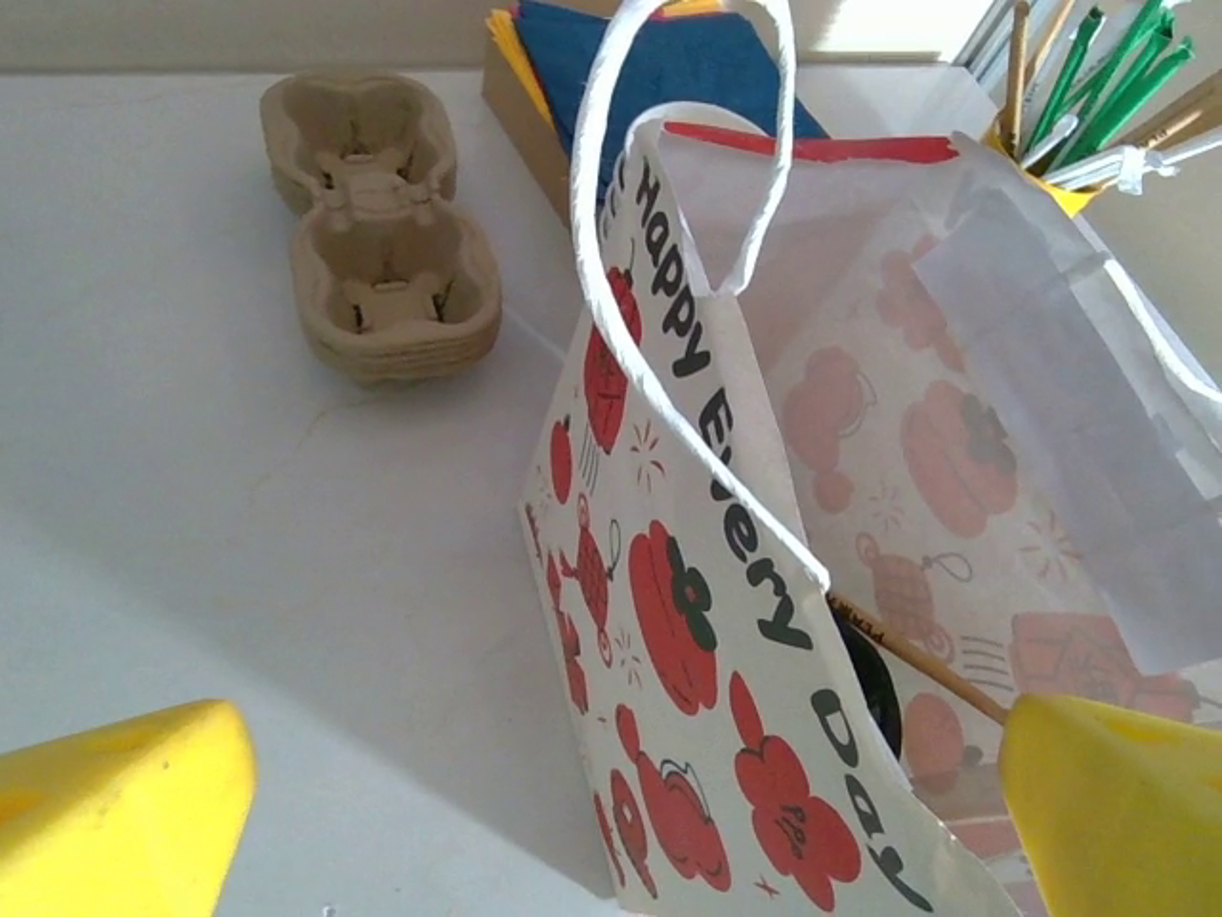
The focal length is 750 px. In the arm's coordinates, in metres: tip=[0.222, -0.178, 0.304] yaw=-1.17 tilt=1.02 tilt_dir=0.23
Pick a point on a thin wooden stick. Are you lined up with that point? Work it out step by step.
Thin wooden stick: pixel (986, 707)
Spot straight below the gripper: (457, 865)
Gap right in the picture: about 0.175 m
Gap up in the picture: about 0.043 m
Picture right, in the arm's axes = (cos(yaw), sin(yaw)) = (cos(-1.17), sin(-1.17)) = (0.390, -0.921)
Picture up, in the arm's axes = (-sin(yaw), cos(yaw)) = (0.921, 0.390)
Move = gap right * picture right + gap up * picture up = 0.175 * (0.390, -0.921) + 0.043 * (0.921, 0.390) = (0.108, -0.144) m
Target = tip + move = (0.222, -0.178) + (0.108, -0.144) = (0.330, -0.322) m
Distance to move = sqrt(0.108^2 + (-0.144)^2) = 0.180 m
Lined up (within 0.02 m)? 0.180 >= 0.02, so no
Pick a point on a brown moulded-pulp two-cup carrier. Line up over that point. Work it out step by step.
Brown moulded-pulp two-cup carrier: pixel (396, 277)
Spot straight below the gripper: (457, 865)
Gap right in the picture: about -0.068 m
Gap up in the picture: about 0.303 m
Picture right, in the arm's axes = (cos(yaw), sin(yaw)) = (cos(-1.17), sin(-1.17)) = (0.390, -0.921)
Picture up, in the arm's axes = (-sin(yaw), cos(yaw)) = (0.921, 0.390)
Move = gap right * picture right + gap up * picture up = -0.068 * (0.390, -0.921) + 0.303 * (0.921, 0.390) = (0.253, 0.181) m
Target = tip + move = (0.222, -0.178) + (0.253, 0.181) = (0.475, 0.003) m
Distance to move = sqrt(0.253^2 + 0.181^2) = 0.311 m
Lined up before the move (within 0.02 m)? 0.311 >= 0.02, so no
